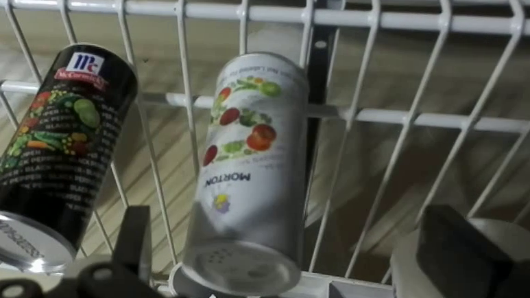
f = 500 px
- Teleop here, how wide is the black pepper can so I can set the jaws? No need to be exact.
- about 4 centimeters
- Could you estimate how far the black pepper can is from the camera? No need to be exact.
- about 18 centimeters
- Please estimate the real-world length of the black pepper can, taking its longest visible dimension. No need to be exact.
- about 10 centimeters
